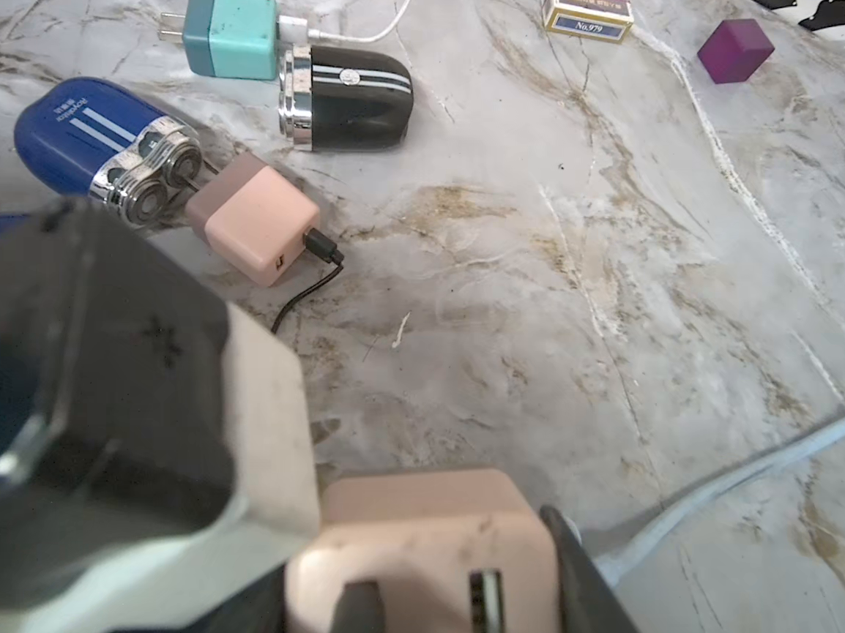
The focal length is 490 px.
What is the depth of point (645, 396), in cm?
24.1
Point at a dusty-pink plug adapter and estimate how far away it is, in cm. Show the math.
Position in the image: (251, 215)
Edges: (231, 263), (311, 200)
Apparent size = √((311 − 231)² + (263 − 200)²) = 102 px
Actual size ≈ 4.3 cm
Depth = focal length × actual size / apparent size = 490 × 4.3 / 102 = 20.7 cm
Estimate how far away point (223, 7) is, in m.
0.268
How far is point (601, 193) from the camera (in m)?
0.294
